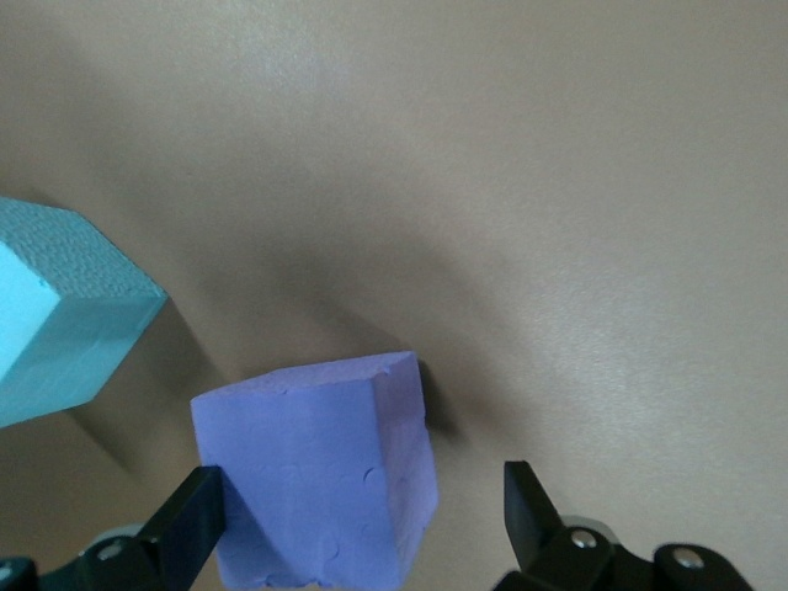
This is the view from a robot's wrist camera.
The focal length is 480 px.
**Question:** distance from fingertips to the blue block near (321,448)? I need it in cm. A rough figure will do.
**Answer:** The gap is 4 cm.

